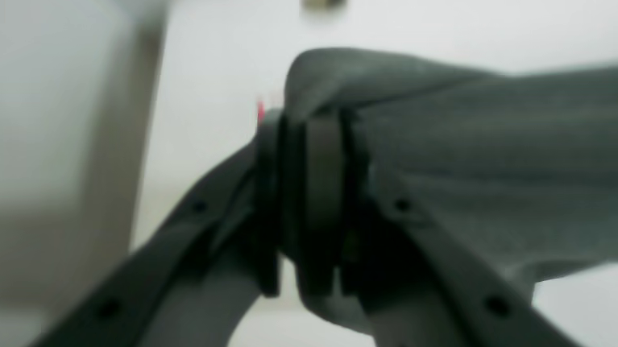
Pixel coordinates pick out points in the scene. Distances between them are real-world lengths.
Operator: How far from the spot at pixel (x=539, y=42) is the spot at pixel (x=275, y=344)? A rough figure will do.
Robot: They're about 0.37 m apart.
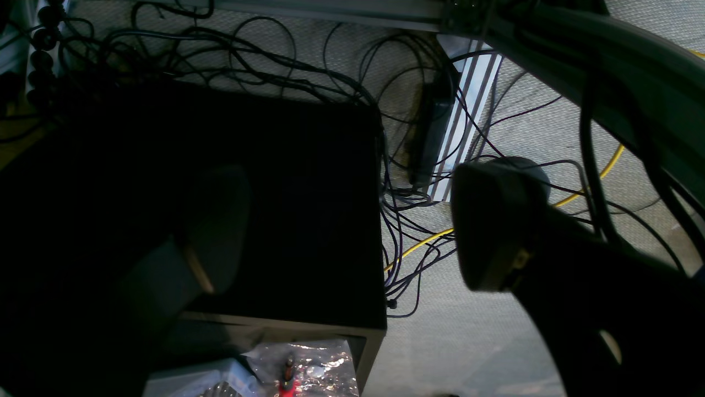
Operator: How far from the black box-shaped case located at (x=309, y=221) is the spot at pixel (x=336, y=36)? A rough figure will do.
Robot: They're about 0.39 m apart.
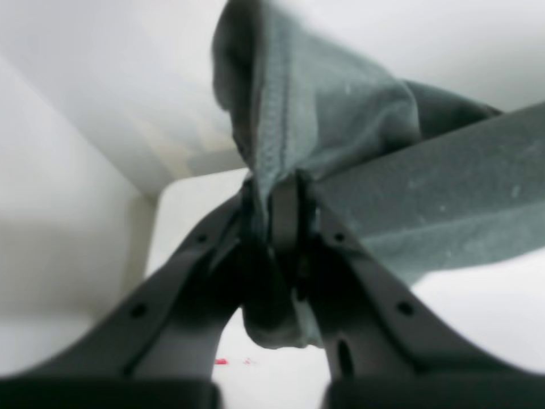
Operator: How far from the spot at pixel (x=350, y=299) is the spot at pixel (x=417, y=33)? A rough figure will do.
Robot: They're about 0.52 m apart.
